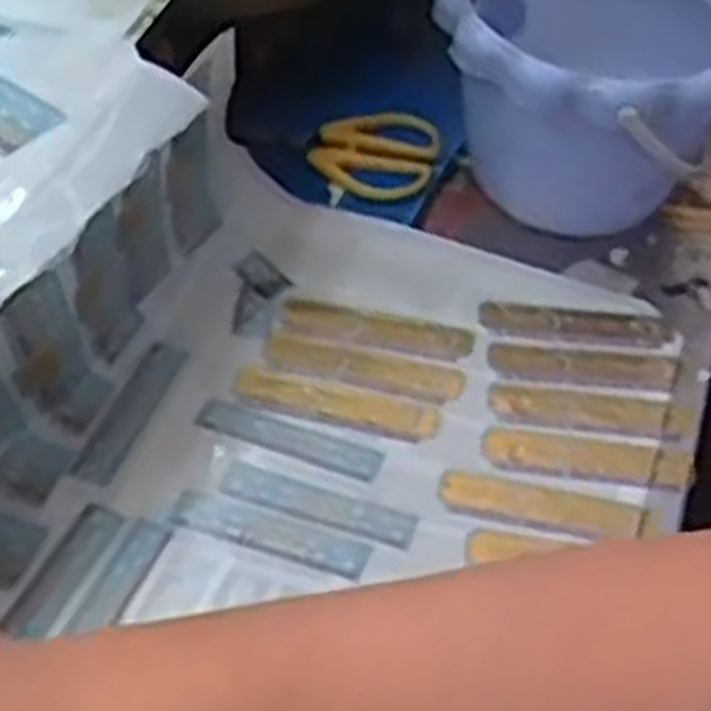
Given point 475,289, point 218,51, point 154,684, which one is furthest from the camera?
point 475,289

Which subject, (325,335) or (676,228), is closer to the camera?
(325,335)

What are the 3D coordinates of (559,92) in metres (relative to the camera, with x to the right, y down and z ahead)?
(0.091, -0.117, 0.573)

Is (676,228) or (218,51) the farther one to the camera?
(676,228)

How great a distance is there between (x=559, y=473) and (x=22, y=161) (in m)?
0.259

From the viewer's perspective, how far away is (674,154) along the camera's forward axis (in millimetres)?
588

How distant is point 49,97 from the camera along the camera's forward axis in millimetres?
503

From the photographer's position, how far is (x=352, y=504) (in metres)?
0.543

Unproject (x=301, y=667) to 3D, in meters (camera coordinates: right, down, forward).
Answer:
(-0.013, 0.076, 0.312)

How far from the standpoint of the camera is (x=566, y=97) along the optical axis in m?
0.572

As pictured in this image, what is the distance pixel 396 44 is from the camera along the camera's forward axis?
0.769 m

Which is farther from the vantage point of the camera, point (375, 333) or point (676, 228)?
point (676, 228)

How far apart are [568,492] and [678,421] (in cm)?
6.8

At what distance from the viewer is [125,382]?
58.0 centimetres

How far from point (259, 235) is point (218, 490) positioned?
153mm

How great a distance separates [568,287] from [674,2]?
0.159m

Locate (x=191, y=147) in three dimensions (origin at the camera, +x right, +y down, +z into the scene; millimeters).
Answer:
(-77, -97, 602)

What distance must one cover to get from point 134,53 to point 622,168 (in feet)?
0.781

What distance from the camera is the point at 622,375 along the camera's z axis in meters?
0.602

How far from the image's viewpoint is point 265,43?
2.412 ft

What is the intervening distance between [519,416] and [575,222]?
0.503ft

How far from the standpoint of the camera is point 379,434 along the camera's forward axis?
57.2cm

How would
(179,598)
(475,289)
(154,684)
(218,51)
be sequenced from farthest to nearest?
(475,289) > (218,51) > (179,598) > (154,684)
